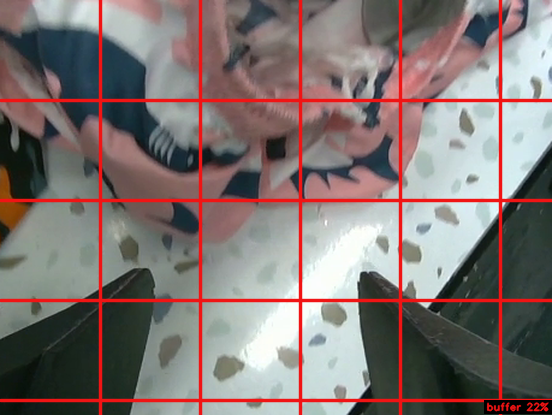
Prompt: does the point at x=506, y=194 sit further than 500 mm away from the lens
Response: No.

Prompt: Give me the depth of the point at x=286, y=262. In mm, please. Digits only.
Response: 314

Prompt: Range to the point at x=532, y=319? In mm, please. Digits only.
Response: 336

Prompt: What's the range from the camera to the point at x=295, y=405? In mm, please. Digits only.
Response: 301

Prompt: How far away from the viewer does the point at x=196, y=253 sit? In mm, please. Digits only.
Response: 303

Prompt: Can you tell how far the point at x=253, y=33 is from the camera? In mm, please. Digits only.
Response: 310

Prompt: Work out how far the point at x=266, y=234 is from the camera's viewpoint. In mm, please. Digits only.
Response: 314

